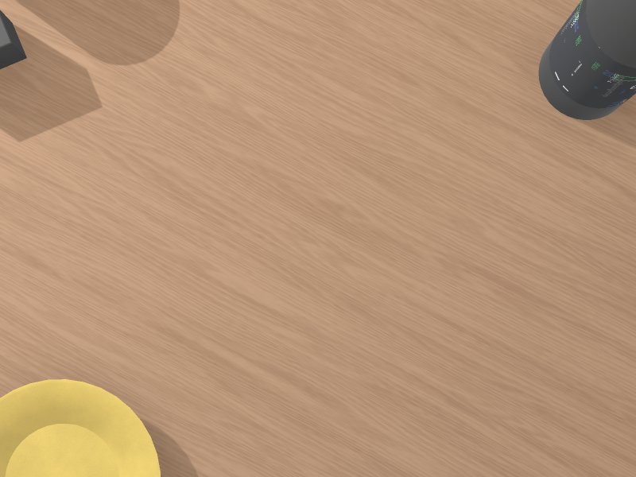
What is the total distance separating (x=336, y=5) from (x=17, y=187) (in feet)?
0.976

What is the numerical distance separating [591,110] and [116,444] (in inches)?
17.72

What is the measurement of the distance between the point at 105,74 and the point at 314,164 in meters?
0.186

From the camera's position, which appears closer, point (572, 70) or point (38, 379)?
point (572, 70)

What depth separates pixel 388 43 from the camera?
0.838 meters

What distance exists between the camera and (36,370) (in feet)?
2.653

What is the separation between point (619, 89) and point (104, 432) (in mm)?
464

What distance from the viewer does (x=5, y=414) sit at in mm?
790

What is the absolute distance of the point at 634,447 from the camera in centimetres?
80.1

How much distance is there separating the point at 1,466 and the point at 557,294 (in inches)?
17.91

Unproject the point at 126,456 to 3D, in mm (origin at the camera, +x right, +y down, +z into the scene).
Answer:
(-148, 168, 792)

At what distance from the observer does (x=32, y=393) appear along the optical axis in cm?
78.9

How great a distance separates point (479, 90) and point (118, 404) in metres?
0.379

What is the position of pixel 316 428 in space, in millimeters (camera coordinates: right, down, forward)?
(-1, 149, 803)

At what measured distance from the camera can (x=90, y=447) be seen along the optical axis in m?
0.798

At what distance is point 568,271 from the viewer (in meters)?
0.816

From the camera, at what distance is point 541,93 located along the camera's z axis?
83.3 cm

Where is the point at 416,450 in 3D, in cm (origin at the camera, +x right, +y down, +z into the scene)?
(7.7, 16.5, 80.1)

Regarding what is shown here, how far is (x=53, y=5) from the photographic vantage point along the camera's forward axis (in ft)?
2.763

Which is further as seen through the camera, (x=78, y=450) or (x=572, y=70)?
(x=78, y=450)
